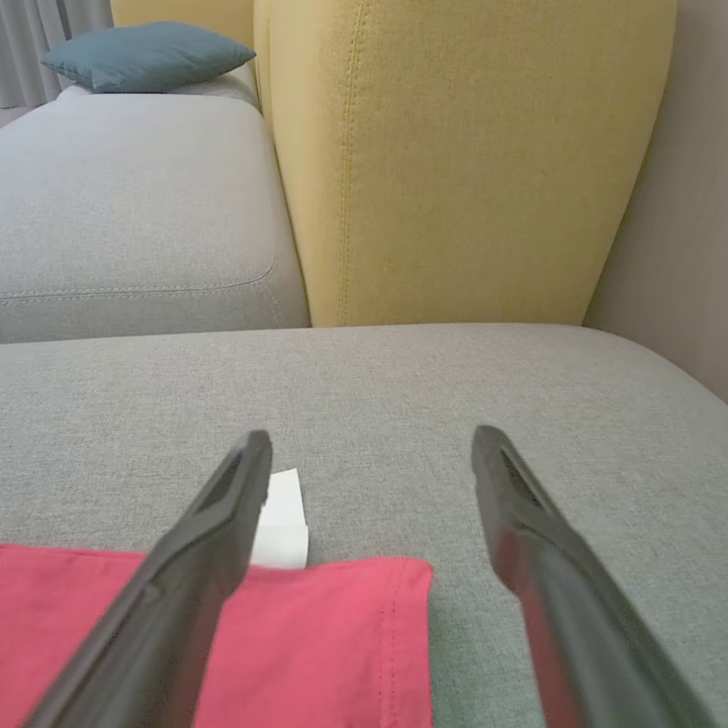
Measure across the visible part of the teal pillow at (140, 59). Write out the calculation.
Actual span ≈ 53.8 cm
Edges: (54, 71), (245, 46)
Span in pixels = √((245 - 54)² + (71 - 46)²) = 193 px
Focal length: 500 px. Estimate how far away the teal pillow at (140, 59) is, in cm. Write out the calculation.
Depth = focal length × actual span / span in pixels = 500 × 53.8 / 193 = 139.4 cm
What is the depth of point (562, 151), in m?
0.42
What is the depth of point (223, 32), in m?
2.18
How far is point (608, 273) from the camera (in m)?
0.53
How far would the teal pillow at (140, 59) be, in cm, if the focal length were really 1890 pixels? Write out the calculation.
Depth = focal length × actual span / span in pixels = 1890 × 53.8 / 193 = 526.8 cm
